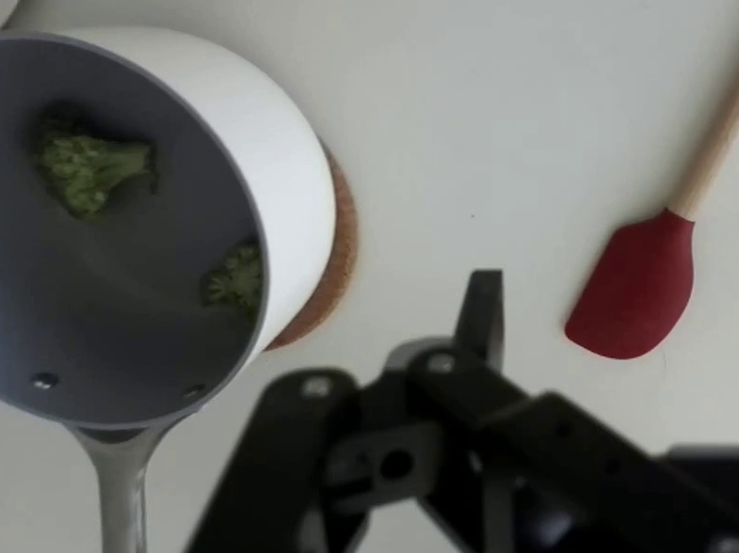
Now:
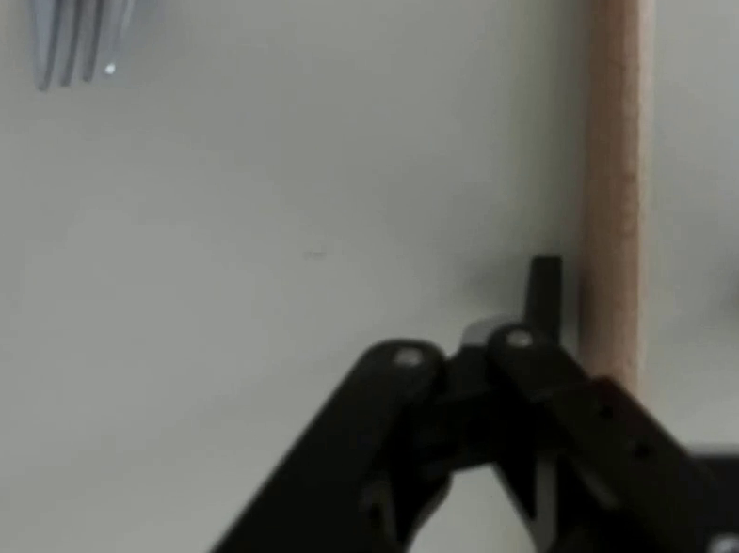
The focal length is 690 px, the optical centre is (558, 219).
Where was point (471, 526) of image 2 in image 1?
[645, 146]
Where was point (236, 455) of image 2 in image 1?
[564, 78]
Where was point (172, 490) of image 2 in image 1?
[528, 82]
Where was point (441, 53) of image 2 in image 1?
out of view
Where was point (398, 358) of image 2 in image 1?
on the gripper
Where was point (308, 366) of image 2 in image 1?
[615, 51]
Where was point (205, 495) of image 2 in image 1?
[541, 90]
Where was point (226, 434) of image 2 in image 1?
[564, 67]
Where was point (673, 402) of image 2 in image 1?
out of view
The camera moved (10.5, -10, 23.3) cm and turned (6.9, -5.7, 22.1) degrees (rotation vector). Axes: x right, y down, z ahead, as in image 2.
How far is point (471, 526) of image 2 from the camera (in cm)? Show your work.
Match in image 1: (645, 146)
Lens distortion: small
With the camera's turn undone = (645, 146) rotated by (-6.9, 5.7, -22.1) degrees = (695, 186)
Parallax in y = 186 - 526 = -340 px
Pixels from centre = 186 - 219 = -33 px
Depth = (focal length * move down - pixels from centre * move ahead) / parallax = (690 * (-10) - (-33) * 23.3) / (-340) = (-6900 - (-768.9)) / (-340) = -6131.1 / (-340) = 18.0 cm
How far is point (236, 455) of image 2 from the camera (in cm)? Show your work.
Match in image 1: (564, 78)
Lens distortion: small
With the camera's turn undone = (564, 78) rotated by (-6.9, 5.7, -22.1) degrees = (593, 156)
Parallax in x = 593 - 236 = 357 px
Pixels from centre = 593 - 558 = 35 px
Depth = (focal length * move right - pixels from centre * move ahead) / parallax = (690 * 10.5 - 35 * 23.3) / 357 = (7245 - 815.5) / 357 = 6429.5 / 357 = 18.0 cm
